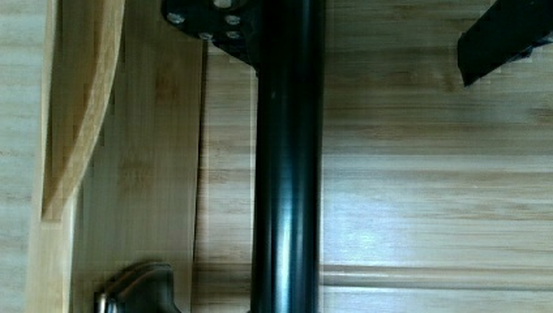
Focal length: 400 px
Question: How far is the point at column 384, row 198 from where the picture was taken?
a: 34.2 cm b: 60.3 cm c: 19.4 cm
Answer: c: 19.4 cm

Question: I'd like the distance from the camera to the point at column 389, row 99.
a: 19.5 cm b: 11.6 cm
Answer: a: 19.5 cm

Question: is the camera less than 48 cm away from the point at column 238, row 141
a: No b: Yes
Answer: b: Yes

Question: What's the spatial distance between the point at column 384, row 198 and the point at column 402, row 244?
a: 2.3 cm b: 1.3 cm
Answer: a: 2.3 cm

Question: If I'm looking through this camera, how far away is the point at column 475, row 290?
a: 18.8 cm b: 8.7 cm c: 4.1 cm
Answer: a: 18.8 cm

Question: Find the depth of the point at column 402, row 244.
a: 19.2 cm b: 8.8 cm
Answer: a: 19.2 cm

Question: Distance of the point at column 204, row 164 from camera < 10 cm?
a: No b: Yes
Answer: a: No

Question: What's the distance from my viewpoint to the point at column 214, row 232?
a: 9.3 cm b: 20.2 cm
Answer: b: 20.2 cm

